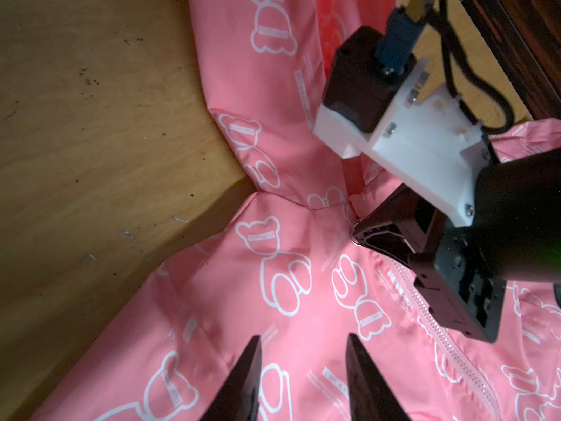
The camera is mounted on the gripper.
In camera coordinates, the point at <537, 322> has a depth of 0.240m.
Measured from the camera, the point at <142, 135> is 0.181m away.
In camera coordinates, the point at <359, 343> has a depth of 0.084m.
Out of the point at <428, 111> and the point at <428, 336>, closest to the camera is the point at <428, 111>.
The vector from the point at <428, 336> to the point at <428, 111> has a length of 0.196m.
